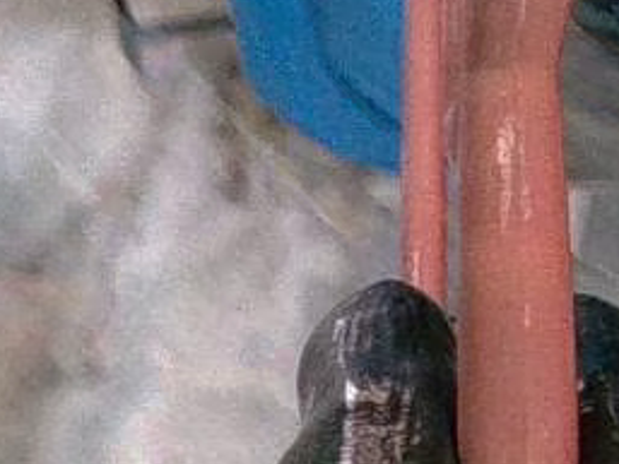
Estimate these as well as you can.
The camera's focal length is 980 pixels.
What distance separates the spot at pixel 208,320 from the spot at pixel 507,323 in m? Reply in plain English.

I get 0.945 m.

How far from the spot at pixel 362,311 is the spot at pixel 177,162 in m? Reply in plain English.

That's roughly 1.095 m.

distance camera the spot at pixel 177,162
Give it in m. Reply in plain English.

1.158 m or so.

